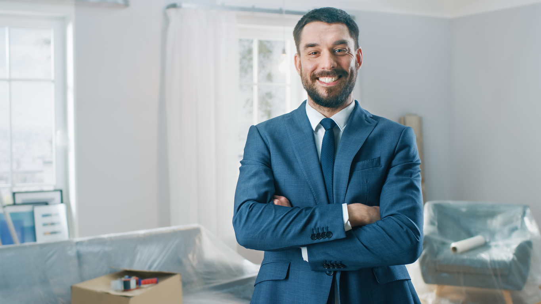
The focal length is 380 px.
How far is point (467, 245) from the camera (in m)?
2.889
